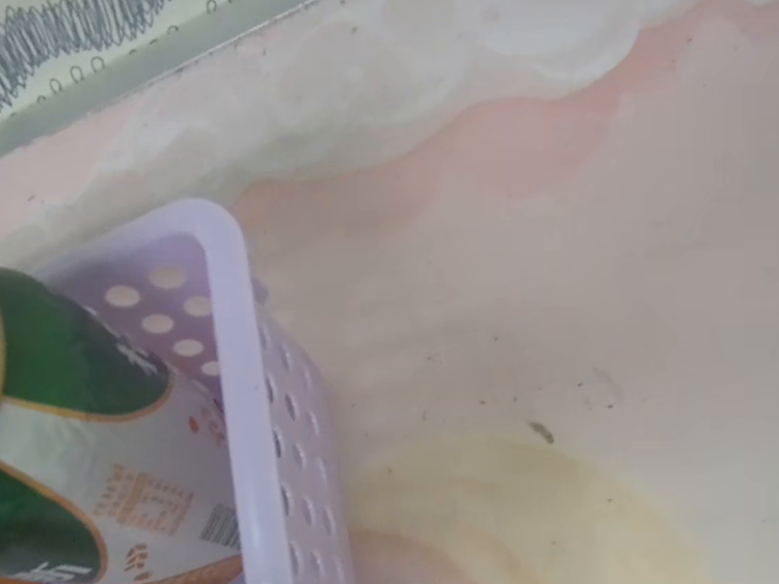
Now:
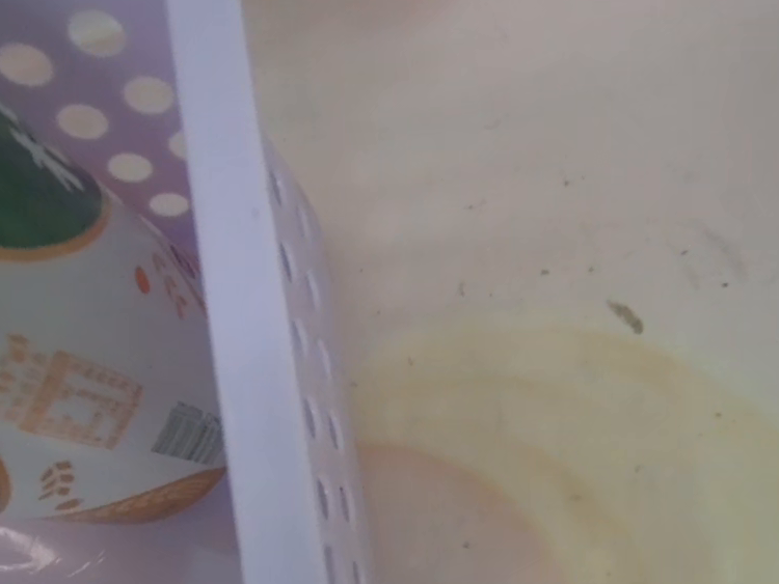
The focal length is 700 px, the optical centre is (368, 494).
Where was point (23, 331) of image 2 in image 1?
[120, 461]
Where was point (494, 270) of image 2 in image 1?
[447, 402]
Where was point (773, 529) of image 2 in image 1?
[654, 583]
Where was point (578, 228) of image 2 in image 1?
[505, 370]
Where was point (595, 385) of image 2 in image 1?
[521, 482]
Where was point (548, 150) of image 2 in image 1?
[483, 317]
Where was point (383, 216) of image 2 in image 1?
[368, 367]
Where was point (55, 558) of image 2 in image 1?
out of view
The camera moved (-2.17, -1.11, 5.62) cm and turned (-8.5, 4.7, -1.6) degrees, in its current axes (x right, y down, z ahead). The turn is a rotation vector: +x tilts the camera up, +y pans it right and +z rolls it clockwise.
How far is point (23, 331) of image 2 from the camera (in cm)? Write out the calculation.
In image 1: (120, 461)
Lens distortion: small, but non-square pixels can throw off triangulation
Depth: about 9.6 cm
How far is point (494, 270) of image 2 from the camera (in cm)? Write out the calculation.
In image 1: (447, 402)
Lens distortion: small, but non-square pixels can throw off triangulation
Depth: about 16.7 cm
